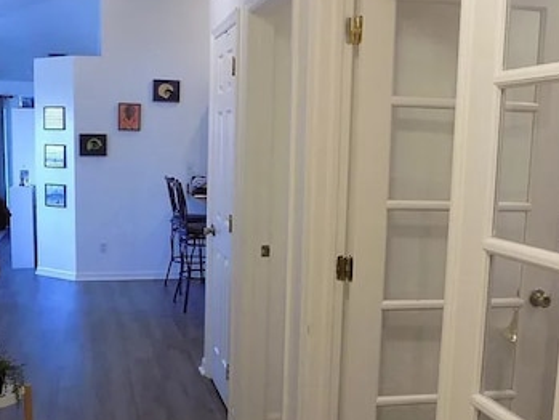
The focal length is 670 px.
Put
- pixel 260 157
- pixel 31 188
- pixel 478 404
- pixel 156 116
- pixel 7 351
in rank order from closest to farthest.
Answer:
pixel 478 404 → pixel 260 157 → pixel 7 351 → pixel 156 116 → pixel 31 188

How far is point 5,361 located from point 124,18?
472 cm

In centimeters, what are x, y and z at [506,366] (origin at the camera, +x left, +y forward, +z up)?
(-50, 151, -35)

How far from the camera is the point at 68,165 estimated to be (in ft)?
22.7

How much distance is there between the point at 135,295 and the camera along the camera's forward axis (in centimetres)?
625

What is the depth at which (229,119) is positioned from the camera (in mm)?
3587

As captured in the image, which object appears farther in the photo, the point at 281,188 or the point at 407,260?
the point at 281,188

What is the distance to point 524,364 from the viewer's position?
146cm

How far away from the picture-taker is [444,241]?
7.88 feet

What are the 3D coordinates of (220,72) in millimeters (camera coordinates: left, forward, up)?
(336, 3798, 767)

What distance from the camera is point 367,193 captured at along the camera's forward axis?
90.1 inches

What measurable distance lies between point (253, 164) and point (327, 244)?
1.15 meters

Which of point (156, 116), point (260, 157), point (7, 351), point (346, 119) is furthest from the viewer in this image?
point (156, 116)

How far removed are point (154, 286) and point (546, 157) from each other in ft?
18.8

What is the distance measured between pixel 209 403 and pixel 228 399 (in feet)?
0.89

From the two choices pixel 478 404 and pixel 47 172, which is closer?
pixel 478 404

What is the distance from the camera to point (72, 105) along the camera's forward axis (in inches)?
264

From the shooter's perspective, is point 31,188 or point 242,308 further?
point 31,188

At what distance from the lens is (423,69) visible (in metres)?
2.35

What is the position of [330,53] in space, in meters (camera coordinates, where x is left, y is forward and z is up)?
(-0.16, 2.21, 0.50)

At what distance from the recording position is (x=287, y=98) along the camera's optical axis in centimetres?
330

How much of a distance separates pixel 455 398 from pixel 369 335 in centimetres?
80

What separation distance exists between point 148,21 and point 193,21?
45 cm
